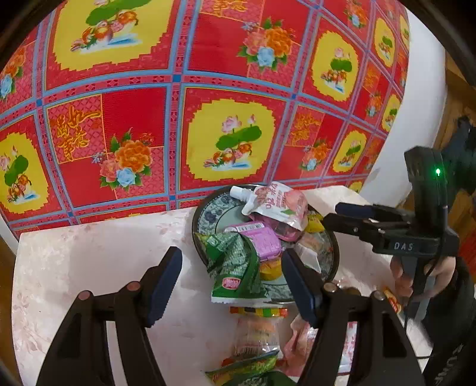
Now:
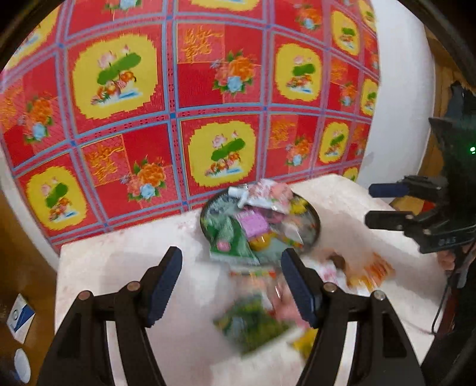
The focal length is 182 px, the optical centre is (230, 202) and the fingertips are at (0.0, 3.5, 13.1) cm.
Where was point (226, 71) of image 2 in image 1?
[259, 38]
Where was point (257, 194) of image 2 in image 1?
[268, 201]
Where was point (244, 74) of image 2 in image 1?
[280, 49]
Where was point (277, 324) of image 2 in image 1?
[291, 382]
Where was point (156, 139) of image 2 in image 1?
[148, 107]
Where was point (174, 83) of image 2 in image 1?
[188, 36]
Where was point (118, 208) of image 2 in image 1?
[87, 195]
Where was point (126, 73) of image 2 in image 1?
[127, 13]
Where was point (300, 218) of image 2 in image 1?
[315, 239]
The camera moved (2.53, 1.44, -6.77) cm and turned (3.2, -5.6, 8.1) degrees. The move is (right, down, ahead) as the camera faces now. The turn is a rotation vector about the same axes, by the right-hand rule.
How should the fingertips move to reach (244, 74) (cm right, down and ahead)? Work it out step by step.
Match in image 1: (280, 49)
Lens distortion: too large to triangulate
Depth by eye ≈ 21.8 cm
Right of the camera ≈ 2.1 cm
Down from the camera ≈ -18.7 cm
From the fingertips = (right, down, depth) − fingertips = (2.1, -18.7, 21.8) − (0.0, 3.5, 13.1) = (2.1, -22.2, 8.7) cm
Between the fingers? no
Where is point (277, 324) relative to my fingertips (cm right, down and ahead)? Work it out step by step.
Match in image 1: (291, 382)
Lens distortion: too large to triangulate
Depth by eye ≈ 11.8 cm
Right of the camera ≈ 3.8 cm
Down from the camera ≈ 9.8 cm
From the fingertips = (right, down, depth) − fingertips = (3.8, 9.8, 11.8) − (0.0, 3.5, 13.1) = (3.8, 6.3, -1.3) cm
Between the fingers? no
